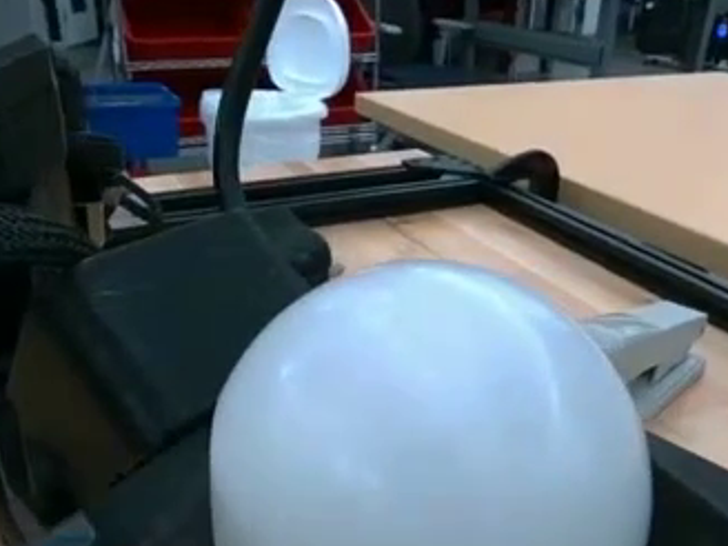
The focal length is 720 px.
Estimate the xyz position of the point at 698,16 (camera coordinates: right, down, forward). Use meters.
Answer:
(1.440, -1.101, 3.155)

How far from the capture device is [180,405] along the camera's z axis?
0.374 feet

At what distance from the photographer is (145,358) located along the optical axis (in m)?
0.118

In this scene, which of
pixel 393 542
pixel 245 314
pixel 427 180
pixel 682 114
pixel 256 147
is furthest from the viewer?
pixel 256 147

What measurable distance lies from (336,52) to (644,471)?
225.4cm

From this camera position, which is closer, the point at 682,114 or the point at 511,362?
the point at 511,362

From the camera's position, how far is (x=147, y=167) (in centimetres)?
235.2

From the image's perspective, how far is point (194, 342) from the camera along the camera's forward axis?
12.2 cm

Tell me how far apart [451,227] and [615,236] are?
4.85 inches

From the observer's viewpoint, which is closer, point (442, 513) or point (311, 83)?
point (442, 513)

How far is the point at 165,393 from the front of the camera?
4.51 inches

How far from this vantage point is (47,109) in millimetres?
134

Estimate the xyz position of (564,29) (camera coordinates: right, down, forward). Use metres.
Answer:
(0.942, -1.135, 3.436)

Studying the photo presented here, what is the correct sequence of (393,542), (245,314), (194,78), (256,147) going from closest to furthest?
(393,542) → (245,314) → (256,147) → (194,78)

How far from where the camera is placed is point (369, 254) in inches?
19.95

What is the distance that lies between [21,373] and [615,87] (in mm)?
1056

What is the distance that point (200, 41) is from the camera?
110.53 inches

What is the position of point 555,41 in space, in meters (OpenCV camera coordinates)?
(0.859, -1.034, 3.278)

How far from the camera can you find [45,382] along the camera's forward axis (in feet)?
0.422

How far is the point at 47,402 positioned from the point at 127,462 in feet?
0.077

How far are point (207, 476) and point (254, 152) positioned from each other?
6.895 feet

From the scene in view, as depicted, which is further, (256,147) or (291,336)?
(256,147)

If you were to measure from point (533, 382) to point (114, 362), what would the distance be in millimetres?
71
